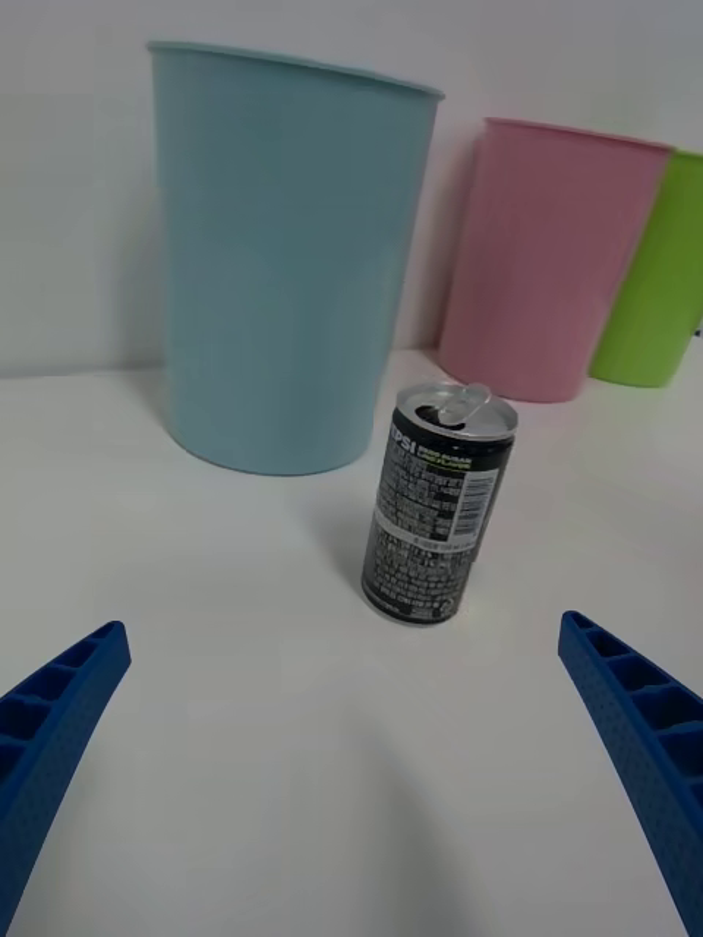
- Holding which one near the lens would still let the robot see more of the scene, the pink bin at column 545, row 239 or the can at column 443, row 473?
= the can
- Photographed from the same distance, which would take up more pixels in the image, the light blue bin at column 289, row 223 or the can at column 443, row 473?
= the light blue bin
